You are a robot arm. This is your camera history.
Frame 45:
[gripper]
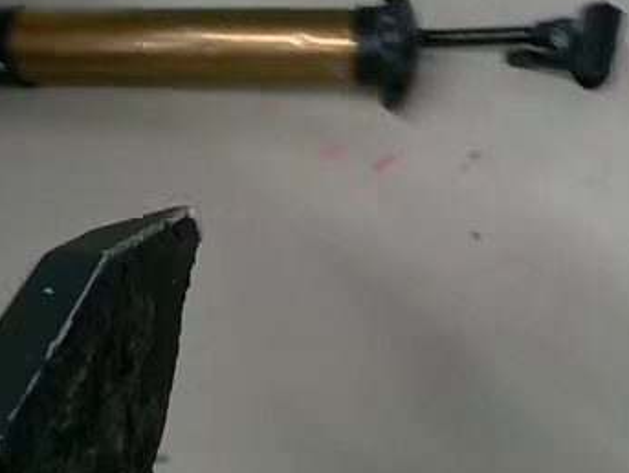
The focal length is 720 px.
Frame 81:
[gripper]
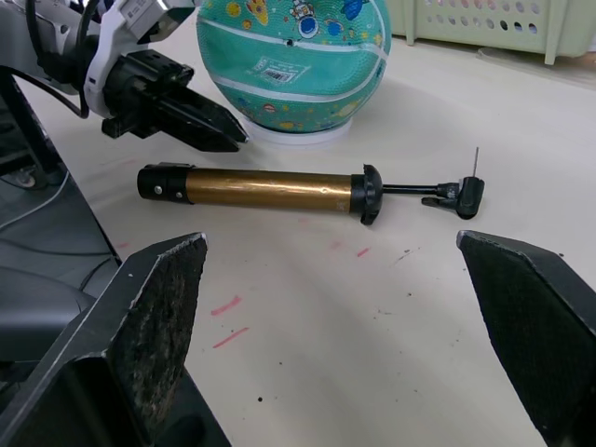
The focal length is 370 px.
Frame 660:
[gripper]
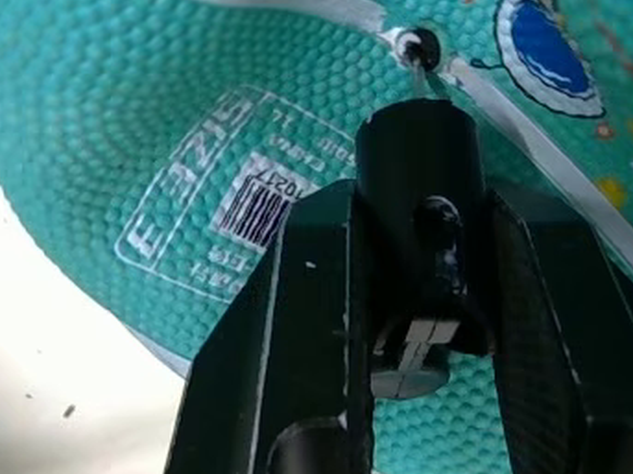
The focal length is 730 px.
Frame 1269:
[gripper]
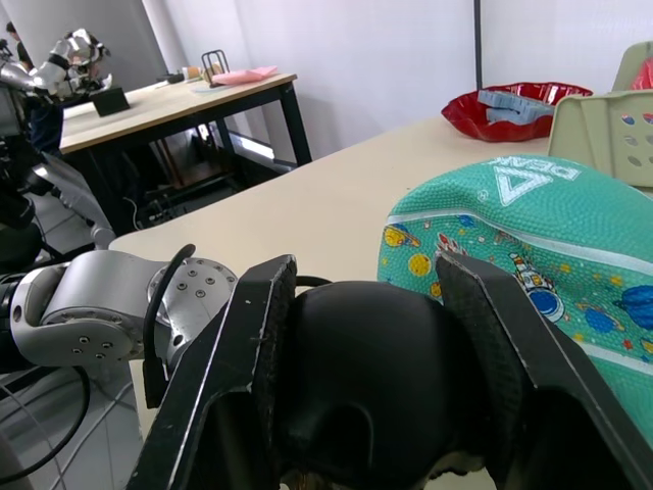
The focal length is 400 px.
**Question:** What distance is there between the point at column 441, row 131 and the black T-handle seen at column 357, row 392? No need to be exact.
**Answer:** 741 mm

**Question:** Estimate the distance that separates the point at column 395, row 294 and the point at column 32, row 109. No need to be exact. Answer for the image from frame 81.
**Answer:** 484 mm

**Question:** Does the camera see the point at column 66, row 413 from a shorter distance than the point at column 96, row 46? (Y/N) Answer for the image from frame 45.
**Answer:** Y

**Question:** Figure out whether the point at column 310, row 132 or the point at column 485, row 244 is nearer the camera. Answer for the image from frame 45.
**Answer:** the point at column 485, row 244

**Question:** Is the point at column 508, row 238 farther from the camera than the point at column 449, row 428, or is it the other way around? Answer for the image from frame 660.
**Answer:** the point at column 449, row 428

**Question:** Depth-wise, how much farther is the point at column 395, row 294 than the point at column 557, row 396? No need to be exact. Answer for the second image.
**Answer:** 159 mm

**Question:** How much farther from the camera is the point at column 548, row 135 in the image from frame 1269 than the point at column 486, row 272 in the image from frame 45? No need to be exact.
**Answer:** 392 mm

